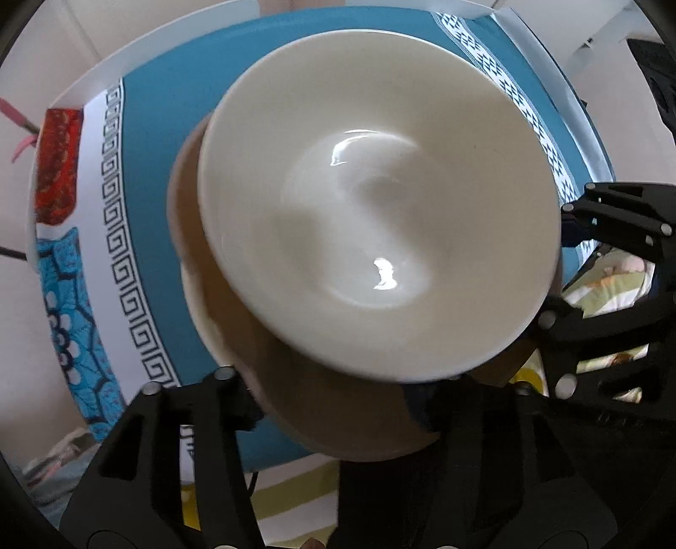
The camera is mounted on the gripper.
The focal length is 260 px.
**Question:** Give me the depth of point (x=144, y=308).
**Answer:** Roughly 6.2 inches.

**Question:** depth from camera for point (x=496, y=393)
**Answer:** Somewhere near 2.6 inches.

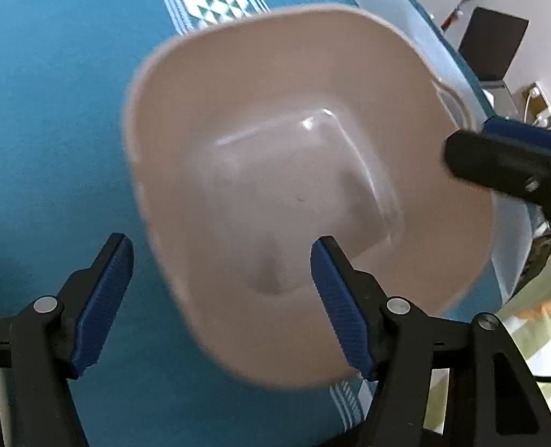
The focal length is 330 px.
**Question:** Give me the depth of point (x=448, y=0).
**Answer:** Roughly 27.0 inches.

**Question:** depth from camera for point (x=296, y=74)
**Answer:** Somewhere near 6.5 inches.

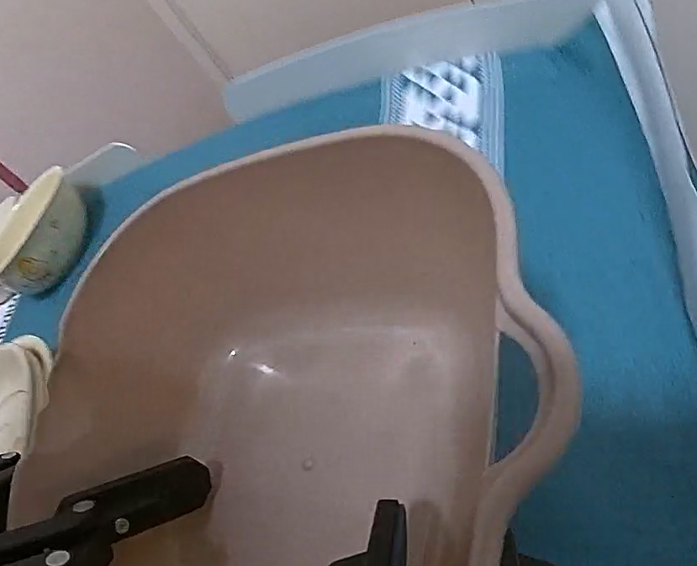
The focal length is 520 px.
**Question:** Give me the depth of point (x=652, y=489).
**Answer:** Roughly 5.0 inches.

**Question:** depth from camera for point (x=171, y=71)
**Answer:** Somewhere near 52.6 inches.

